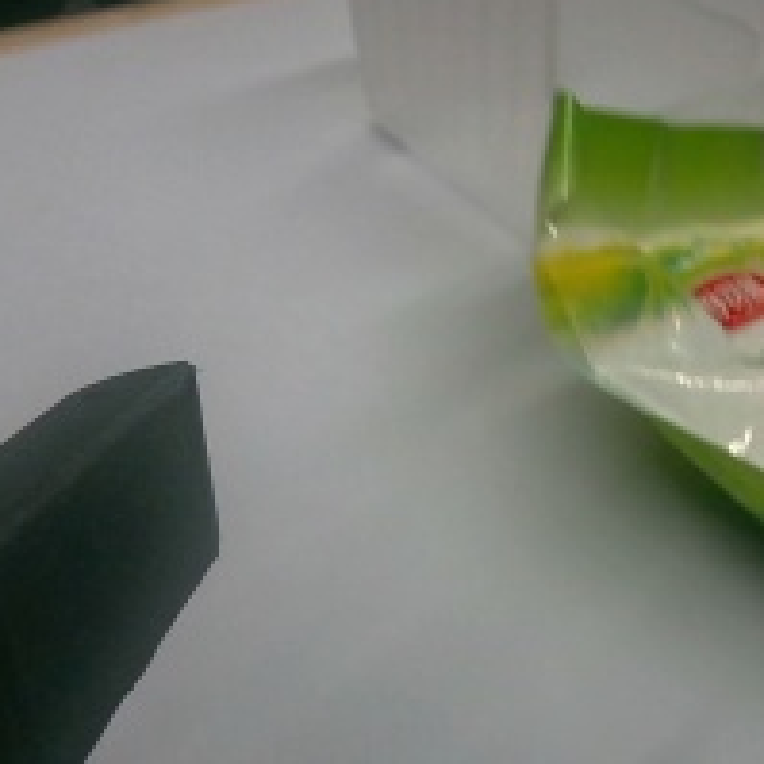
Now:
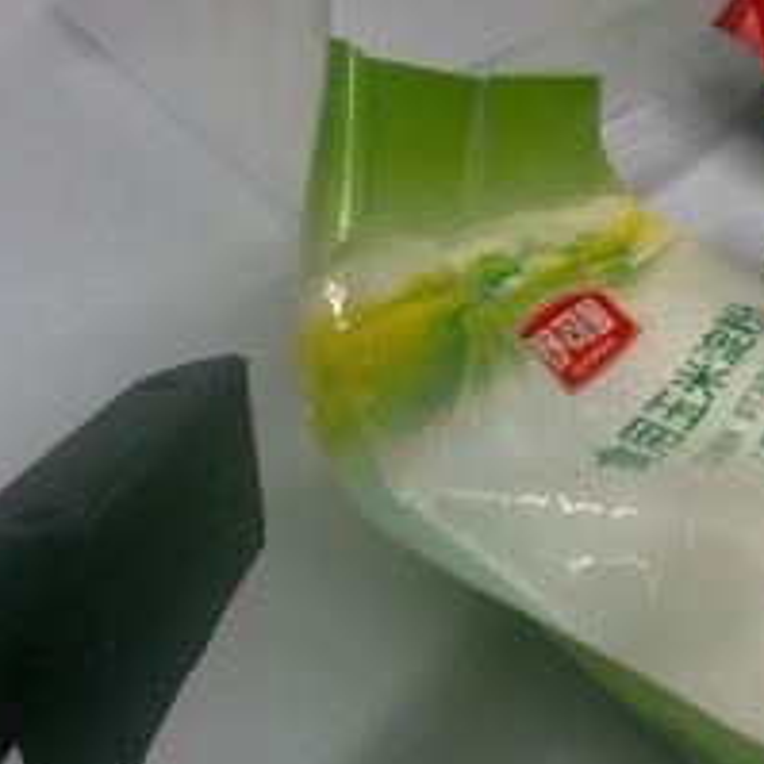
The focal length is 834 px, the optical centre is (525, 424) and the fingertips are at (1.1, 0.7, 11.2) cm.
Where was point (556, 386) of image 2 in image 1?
[716, 326]
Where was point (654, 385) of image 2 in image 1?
out of view
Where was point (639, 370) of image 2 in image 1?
out of view
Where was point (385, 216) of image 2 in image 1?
[590, 209]
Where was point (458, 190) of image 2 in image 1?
[645, 198]
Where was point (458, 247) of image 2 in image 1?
[645, 239]
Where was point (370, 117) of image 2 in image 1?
[582, 146]
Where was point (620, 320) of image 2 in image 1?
out of view
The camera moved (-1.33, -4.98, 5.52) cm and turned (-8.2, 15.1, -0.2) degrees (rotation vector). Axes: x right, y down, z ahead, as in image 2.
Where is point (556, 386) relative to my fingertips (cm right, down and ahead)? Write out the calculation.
Same point in image 1: (716, 326)
Lens distortion: small
Without the rotation = (716, 326) rotated by (8.2, -15.1, 0.2) degrees = (495, 206)
Disparity in y = 206 − 386 = -180 px
Pixels from centre = 206 − 424 = -218 px
Depth = (focal length × move down − pixels from centre × move ahead) ÷ disparity = (834 × (-4.98) − (-218) × 5.52) ÷ (-180) = (-4153.32 − (-1203.36)) ÷ (-180) = -2949.96 ÷ (-180) = 16.4 cm
Right of the camera = (x − centre x) × depth ÷ focal length = (556 − 525) × 16.4 ÷ 834 = 0.6 cm
Down from the camera = (y − centre y) × depth ÷ focal length = (386 − 424) × 16.4 ÷ 834 = -0.7 cm
From the fingertips = (right, down, depth) − fingertips = (0.6, -0.7, 16.4) − (1.1, 0.7, 11.2) = (-0.5, -1.4, 5.2) cm
Would closing now pinch that exact spot? no
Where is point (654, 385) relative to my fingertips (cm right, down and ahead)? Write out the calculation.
Same point in image 1: out of view, so can't triangulate
Depth by eye ≈ 17.2 cm
Right of the camera = (x − centre x) × depth ÷ focal length = (654 − 525) × 17.2 ÷ 834 = 2.7 cm
Down from the camera = (y − centre y) × depth ÷ focal length = (385 − 424) × 17.2 ÷ 834 = -0.8 cm
From the fingertips = (right, down, depth) − fingertips = (2.7, -0.8, 17.2) − (1.1, 0.7, 11.2) = (1.6, -1.5, 6.0) cm
Would closing now pinch that exact spot? no
